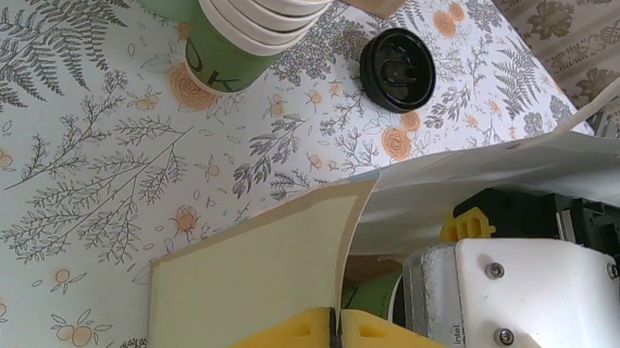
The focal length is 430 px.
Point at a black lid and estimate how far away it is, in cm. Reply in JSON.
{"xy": [396, 65], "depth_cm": 47.2}
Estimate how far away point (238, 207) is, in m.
0.360
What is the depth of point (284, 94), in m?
0.416
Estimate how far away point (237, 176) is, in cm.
36.8
